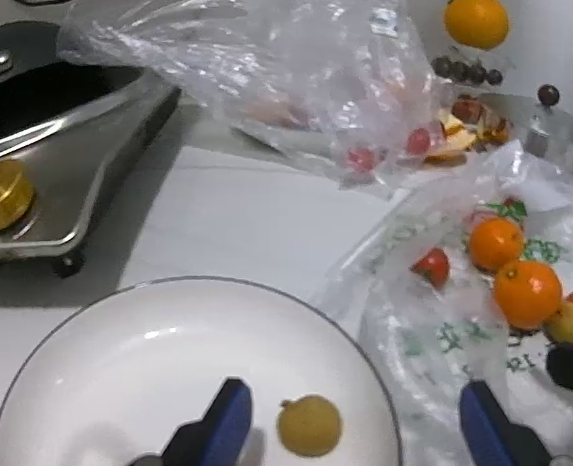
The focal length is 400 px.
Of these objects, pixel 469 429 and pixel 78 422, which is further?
pixel 78 422

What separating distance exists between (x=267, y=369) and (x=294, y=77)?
0.262m

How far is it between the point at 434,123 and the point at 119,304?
0.340m

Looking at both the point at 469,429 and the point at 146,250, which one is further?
the point at 146,250

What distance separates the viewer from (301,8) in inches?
11.60

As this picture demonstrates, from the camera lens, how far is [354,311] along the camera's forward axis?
21.5 cm

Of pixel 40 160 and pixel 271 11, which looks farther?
pixel 271 11

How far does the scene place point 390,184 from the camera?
1.169 ft

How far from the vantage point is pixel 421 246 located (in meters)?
0.242

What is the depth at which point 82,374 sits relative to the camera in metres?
0.175

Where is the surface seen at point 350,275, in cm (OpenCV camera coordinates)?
(3.7, 2.4, 22.8)

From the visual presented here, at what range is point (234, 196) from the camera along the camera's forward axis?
13.54 inches

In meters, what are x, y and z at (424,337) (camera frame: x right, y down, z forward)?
(0.078, 0.059, 0.213)

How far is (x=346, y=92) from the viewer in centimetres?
34.3

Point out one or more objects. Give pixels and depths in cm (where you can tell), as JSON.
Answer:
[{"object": "white plate", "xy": [106, 336], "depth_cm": 18.8}, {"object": "small yellow fruit", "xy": [309, 425], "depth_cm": 14.2}, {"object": "wok", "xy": [15, 139]}]

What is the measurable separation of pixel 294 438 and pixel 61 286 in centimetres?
20.1

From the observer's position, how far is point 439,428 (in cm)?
16.3

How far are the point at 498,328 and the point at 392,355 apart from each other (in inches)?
3.83
